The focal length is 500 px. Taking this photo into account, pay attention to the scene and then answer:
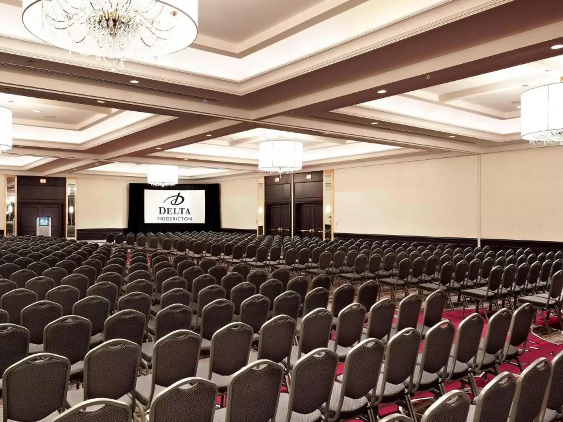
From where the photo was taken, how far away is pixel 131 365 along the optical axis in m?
3.48

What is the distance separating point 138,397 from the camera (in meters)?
3.65

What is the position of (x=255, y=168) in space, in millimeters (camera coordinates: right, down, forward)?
(-1157, -1780, 21268)

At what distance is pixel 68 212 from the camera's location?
23.4m

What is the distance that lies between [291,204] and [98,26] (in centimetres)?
1865

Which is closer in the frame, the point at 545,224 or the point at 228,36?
the point at 228,36

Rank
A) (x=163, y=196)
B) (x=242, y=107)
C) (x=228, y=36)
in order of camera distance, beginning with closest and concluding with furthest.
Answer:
(x=228, y=36) < (x=242, y=107) < (x=163, y=196)

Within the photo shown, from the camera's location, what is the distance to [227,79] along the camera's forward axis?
8409 mm

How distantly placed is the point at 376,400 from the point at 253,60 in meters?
6.09

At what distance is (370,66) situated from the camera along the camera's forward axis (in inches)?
292

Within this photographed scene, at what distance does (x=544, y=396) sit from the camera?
320cm

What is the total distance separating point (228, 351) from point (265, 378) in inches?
47.3

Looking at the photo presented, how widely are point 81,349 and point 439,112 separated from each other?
1022 centimetres

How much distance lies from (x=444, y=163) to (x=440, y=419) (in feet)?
51.1

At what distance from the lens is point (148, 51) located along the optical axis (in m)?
4.40

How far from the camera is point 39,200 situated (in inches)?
898

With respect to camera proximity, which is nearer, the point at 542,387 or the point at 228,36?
the point at 542,387

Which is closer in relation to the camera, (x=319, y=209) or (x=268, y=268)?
(x=268, y=268)

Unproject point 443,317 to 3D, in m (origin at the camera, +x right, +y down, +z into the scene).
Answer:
(2.70, 1.82, 8.65)

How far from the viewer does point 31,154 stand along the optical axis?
15.1 meters

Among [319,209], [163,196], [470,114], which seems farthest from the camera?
[163,196]

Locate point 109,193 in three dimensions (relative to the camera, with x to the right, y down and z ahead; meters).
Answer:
(-8.90, -0.90, 25.20)

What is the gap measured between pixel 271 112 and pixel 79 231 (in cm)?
1743
